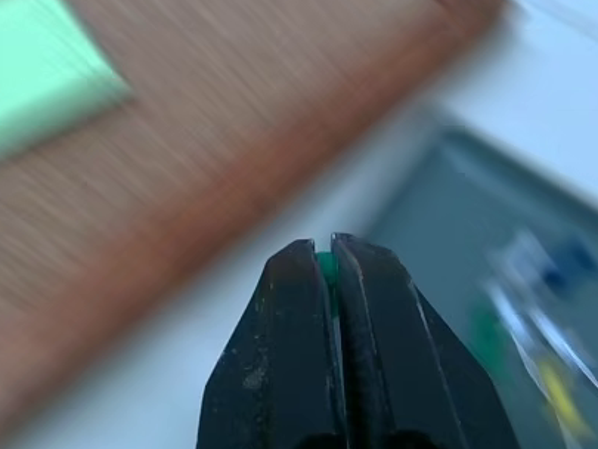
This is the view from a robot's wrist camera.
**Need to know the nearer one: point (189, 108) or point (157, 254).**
point (157, 254)

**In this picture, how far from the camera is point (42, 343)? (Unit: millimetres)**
111 millimeters

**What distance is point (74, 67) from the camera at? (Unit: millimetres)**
147 millimeters

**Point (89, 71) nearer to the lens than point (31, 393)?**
no

